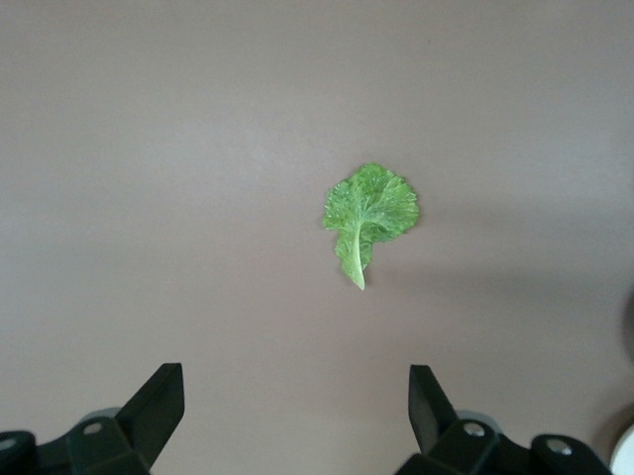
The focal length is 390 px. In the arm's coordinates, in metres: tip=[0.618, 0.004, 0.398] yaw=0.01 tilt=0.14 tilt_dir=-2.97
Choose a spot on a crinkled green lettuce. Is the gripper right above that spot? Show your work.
Crinkled green lettuce: pixel (370, 207)
Spot straight below the gripper: (350, 254)
Gap right in the image ≈ 0.030 m
Gap up in the image ≈ 0.067 m
Image right, in the arm's axes = (cos(yaw), sin(yaw)) = (cos(0.01), sin(0.01)) = (1.000, 0.010)
Image up, in the arm's axes = (-sin(yaw), cos(yaw)) = (-0.010, 1.000)
Move = gap right * image right + gap up * image up = 0.030 * (1.000, 0.010) + 0.067 * (-0.010, 1.000) = (0.029, 0.067) m
New position = tip + move = (0.618, 0.004) + (0.029, 0.067) = (0.647, 0.071) m
Distance to move = sqrt(0.029^2 + 0.067^2) = 0.073 m
Lined up (within 0.02 m)? 0.073 >= 0.02, so no
